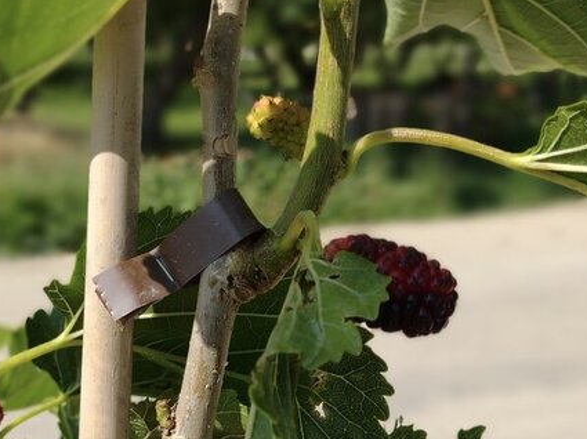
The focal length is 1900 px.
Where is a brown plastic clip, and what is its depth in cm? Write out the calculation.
Pixel: (177, 256)
Endpoints: (104, 304), (249, 209)
Size in the image = √((249 - 104)² + (304 - 209)²) = 173 px
Physical size ≈ 2.9 cm
Distance = focal length · physical size / size in the image = 1900 · 2.9 / 173 = 31.8 cm
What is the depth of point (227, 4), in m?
0.329
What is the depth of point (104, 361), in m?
0.344
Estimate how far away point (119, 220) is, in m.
0.340
